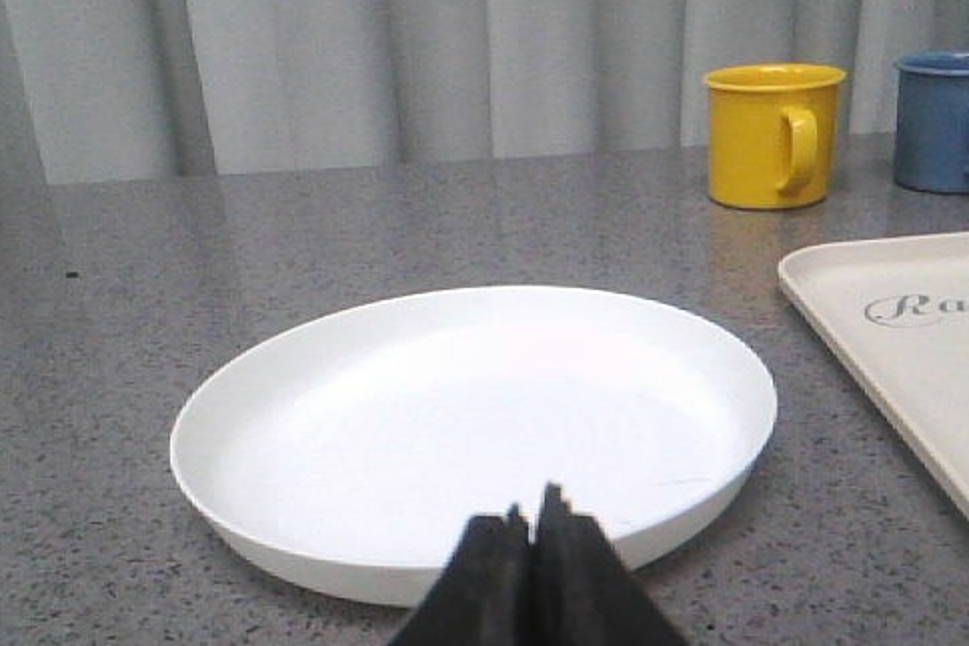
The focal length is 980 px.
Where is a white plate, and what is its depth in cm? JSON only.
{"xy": [341, 451], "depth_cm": 32.0}
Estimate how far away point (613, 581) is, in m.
0.10
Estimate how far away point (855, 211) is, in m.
0.54
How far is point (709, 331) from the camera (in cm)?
34.6
